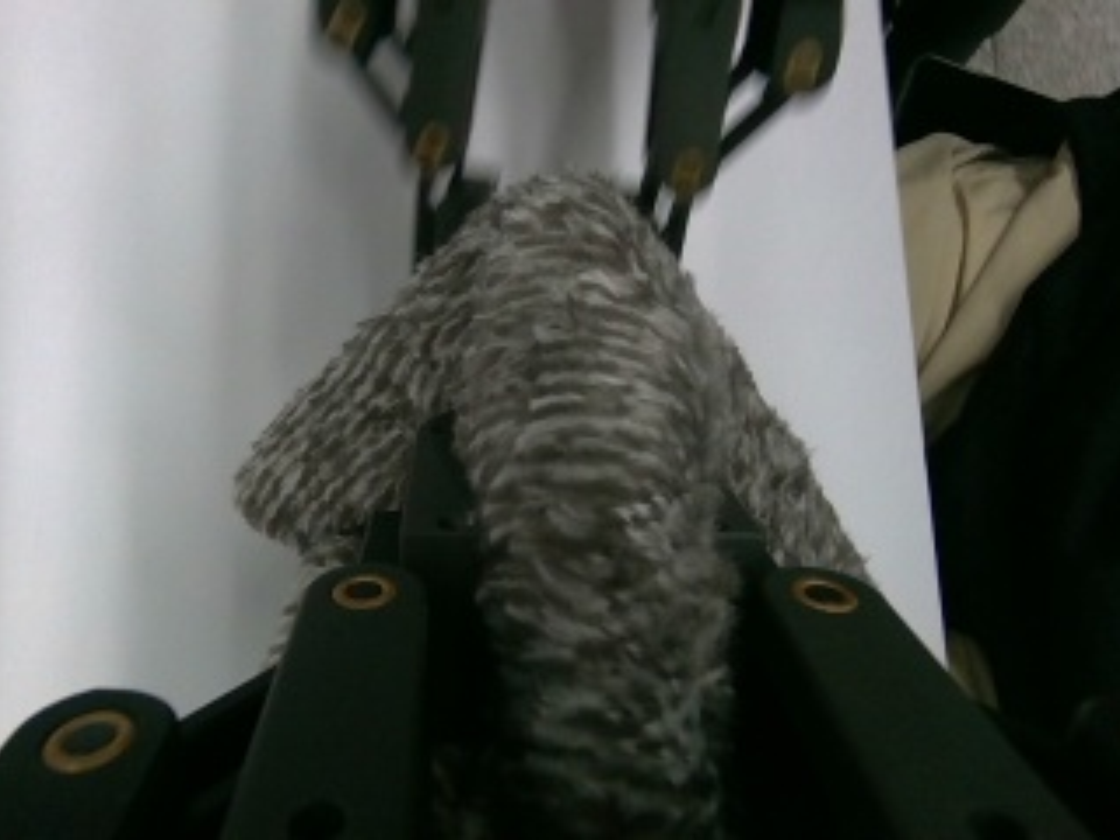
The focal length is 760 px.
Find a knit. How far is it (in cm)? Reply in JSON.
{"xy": [579, 435], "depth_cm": 7.3}
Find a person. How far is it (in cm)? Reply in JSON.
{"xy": [1083, 435], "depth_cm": 24.4}
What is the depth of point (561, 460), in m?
0.072
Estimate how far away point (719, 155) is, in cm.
13.0
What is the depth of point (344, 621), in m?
0.067
